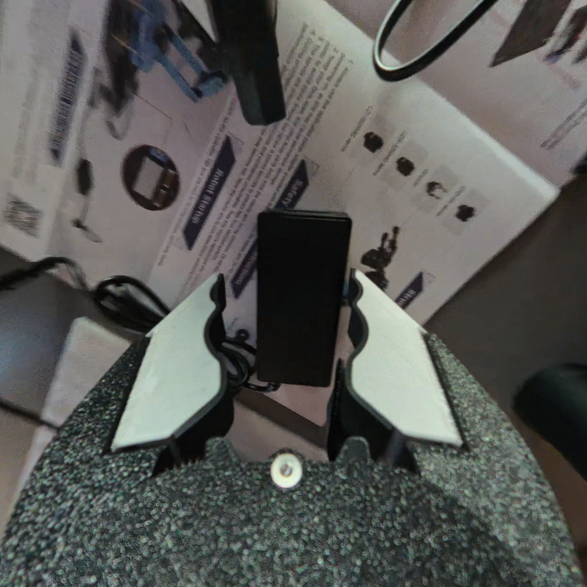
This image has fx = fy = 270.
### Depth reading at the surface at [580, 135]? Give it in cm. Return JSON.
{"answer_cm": 13.1}

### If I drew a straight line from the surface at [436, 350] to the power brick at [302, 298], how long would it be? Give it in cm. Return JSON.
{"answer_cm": 7.4}

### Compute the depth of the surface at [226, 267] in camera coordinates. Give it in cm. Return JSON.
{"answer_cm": 17.1}

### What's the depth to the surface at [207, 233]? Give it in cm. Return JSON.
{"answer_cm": 16.5}

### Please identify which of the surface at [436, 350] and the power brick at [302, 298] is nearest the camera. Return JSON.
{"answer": "surface at [436, 350]"}

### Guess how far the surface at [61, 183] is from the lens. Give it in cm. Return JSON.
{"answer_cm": 16.1}

